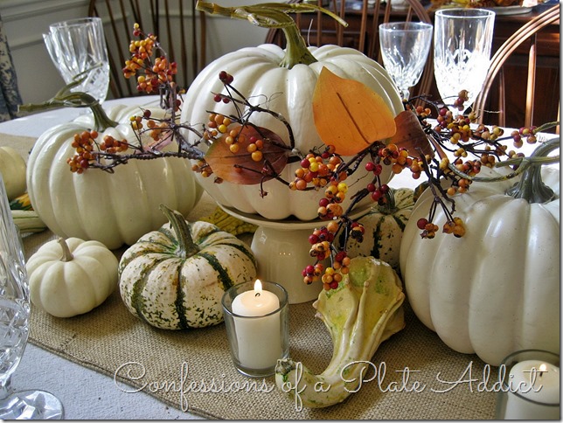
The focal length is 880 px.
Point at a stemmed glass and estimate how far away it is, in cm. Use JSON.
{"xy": [462, 52], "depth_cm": 120.6}
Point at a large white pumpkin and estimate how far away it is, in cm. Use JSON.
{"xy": [290, 106], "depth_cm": 82.3}
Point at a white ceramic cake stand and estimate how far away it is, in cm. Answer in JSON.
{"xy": [286, 251], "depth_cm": 91.9}
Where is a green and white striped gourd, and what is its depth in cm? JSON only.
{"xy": [183, 273], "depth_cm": 86.7}
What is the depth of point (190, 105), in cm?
88.0
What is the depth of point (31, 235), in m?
1.106
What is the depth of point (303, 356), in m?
0.843
